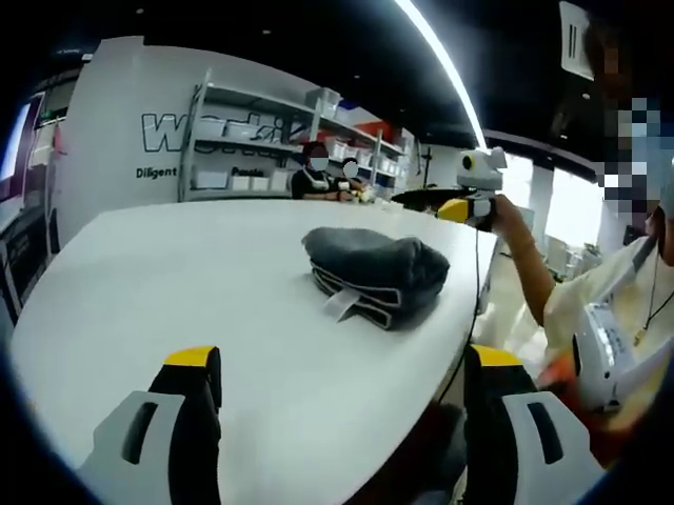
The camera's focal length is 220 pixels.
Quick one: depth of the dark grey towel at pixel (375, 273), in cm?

25.7 cm.

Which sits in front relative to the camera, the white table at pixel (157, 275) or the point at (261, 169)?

The white table at pixel (157, 275).

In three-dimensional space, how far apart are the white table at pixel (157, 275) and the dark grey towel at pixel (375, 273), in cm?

32.4 cm.

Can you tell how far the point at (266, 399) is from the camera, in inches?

5.3 in.

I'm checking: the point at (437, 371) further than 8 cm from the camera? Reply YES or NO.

YES.

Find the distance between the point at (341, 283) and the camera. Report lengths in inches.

11.3 in.

